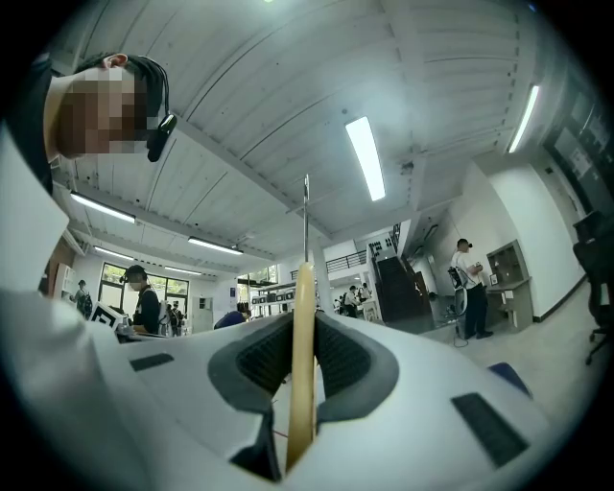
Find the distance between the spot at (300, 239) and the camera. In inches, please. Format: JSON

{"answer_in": 143}

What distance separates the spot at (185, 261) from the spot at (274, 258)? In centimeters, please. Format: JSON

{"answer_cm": 277}

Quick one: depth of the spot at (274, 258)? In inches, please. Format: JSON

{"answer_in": 169}

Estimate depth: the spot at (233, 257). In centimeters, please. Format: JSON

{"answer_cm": 416}

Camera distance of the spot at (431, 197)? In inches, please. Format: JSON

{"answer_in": 95}

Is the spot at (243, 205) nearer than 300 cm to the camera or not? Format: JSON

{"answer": true}

